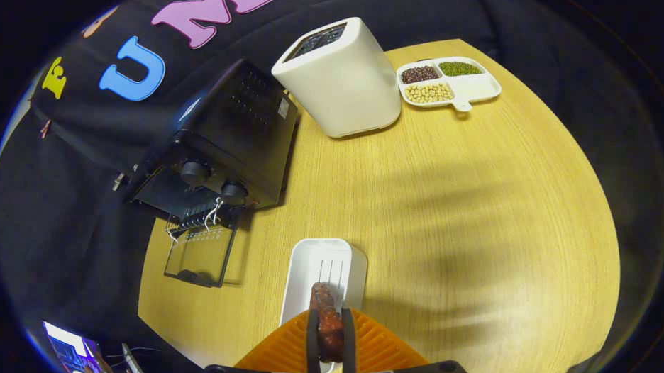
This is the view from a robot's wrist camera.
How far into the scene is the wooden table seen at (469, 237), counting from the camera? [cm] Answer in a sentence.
The z-distance from the camera to the wooden table seen at (469, 237) is 19.9 cm.
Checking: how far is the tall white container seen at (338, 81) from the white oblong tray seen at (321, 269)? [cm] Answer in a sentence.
The vector from the tall white container seen at (338, 81) to the white oblong tray seen at (321, 269) has a length of 25.7 cm.
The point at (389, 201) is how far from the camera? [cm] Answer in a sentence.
By my estimate, the point at (389, 201) is 26.9 cm from the camera.
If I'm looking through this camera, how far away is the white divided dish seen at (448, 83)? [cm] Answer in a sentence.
The depth of the white divided dish seen at (448, 83) is 29.9 cm.
